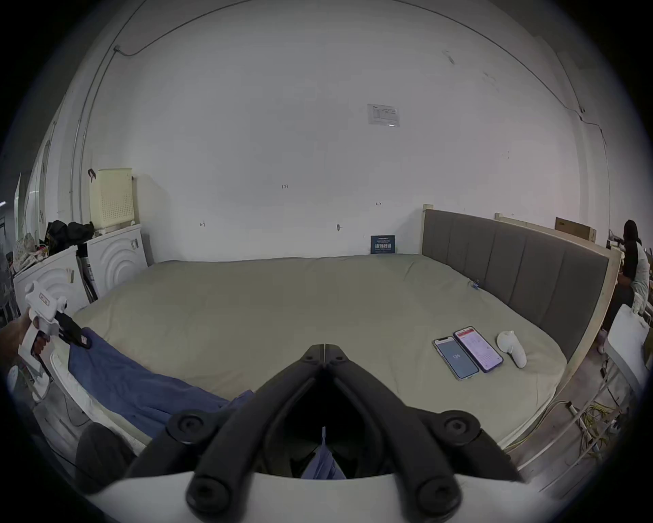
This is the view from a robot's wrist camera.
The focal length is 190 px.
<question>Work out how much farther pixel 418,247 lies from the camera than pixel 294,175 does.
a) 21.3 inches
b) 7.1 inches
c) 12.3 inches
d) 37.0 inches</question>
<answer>b)</answer>
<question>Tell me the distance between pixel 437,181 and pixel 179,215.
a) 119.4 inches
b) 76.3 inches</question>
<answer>b)</answer>
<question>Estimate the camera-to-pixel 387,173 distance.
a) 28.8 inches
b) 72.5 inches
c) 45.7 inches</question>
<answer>c)</answer>
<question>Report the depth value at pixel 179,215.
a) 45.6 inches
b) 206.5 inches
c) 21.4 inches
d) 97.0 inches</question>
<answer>a)</answer>
